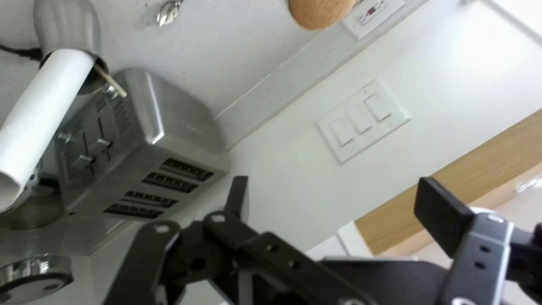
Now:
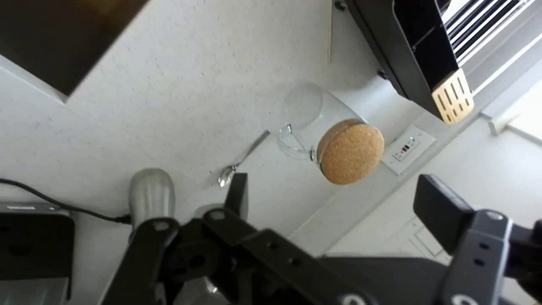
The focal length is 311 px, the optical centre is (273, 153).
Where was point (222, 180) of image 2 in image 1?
[161, 19]
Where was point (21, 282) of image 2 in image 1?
out of view
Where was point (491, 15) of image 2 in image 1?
out of view
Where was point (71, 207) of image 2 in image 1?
out of view
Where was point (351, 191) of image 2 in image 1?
[307, 56]
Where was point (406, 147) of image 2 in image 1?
[372, 11]
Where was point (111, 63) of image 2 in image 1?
out of view
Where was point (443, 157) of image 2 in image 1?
[407, 26]
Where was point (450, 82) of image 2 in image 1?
out of view
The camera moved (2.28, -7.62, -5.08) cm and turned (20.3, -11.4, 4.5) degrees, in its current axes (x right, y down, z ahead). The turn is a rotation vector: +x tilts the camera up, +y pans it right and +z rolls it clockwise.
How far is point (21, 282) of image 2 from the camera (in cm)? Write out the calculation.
In image 1: out of view, so can't triangulate
Depth ≈ 62.2 cm
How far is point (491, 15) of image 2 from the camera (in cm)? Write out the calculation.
In image 1: out of view, so can't triangulate
Depth ≈ 64.2 cm
